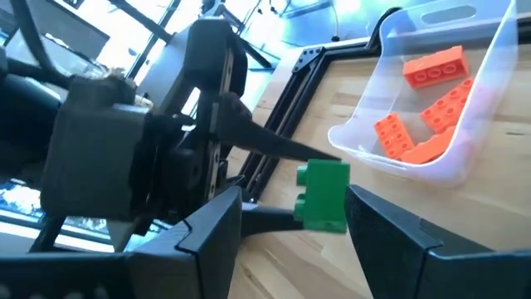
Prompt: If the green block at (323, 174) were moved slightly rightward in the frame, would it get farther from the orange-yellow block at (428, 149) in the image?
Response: no

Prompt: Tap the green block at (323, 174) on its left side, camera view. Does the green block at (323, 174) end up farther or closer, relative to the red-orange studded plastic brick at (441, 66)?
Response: closer

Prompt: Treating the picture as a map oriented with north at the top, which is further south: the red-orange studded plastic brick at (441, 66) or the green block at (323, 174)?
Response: the green block

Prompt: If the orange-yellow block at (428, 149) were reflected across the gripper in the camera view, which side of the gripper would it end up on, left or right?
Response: left

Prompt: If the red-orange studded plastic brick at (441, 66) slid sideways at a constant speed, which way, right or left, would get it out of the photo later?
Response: left

